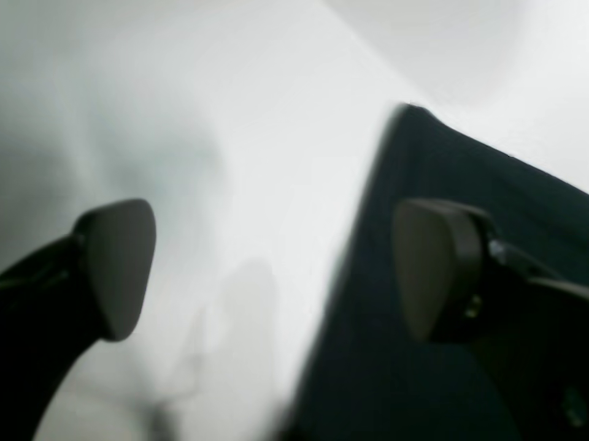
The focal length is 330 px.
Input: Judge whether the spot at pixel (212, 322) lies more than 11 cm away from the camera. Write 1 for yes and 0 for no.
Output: 1
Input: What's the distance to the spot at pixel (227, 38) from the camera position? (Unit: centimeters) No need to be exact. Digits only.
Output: 25
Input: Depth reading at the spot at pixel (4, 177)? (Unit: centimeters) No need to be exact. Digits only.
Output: 19
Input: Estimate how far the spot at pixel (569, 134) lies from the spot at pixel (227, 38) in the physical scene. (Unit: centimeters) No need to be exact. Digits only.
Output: 27
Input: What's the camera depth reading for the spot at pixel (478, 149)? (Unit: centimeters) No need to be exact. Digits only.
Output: 25
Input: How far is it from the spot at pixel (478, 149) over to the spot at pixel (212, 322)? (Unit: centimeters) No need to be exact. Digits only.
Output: 22
